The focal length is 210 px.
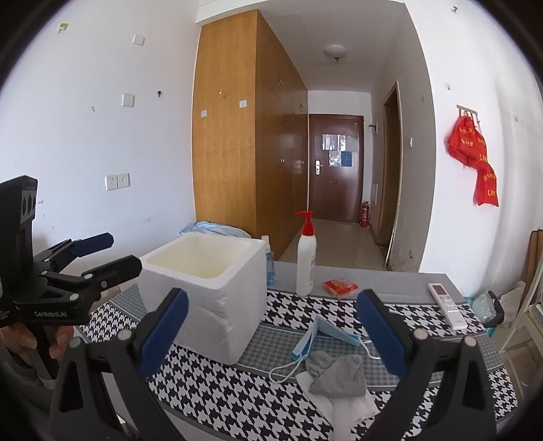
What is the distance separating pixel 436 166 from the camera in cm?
96.8

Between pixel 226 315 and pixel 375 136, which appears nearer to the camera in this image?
pixel 226 315

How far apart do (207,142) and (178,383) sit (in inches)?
64.79

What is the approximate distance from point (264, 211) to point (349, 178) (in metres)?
2.49

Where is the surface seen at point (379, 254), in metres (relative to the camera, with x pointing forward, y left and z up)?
(2.399, -1.383, -0.306)

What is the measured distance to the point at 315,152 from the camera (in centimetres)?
362.5

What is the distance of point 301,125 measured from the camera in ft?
9.70

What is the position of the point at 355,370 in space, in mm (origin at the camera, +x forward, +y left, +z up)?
(232, -120, -200)

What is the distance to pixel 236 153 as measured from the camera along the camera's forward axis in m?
1.48

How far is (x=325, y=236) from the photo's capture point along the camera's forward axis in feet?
10.05

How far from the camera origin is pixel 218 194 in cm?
163.4

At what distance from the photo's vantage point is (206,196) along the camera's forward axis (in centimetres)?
167.4

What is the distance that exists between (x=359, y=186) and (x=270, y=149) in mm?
2446

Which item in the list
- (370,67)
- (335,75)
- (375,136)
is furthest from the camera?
(375,136)

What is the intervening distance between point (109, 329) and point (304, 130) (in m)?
3.57

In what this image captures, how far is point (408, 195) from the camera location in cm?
153.8

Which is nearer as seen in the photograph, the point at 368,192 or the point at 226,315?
the point at 226,315

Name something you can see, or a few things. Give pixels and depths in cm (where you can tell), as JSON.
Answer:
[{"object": "folded blue face mask", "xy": [337, 332], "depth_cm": 31.8}, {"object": "white tissue", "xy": [343, 403]}, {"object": "small clear bottle", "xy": [269, 267]}, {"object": "crumpled grey cloth", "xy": [335, 373], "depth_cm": 24.3}, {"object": "red-capped pump bottle", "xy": [305, 257], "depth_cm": 44.4}, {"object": "white remote", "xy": [446, 305]}]
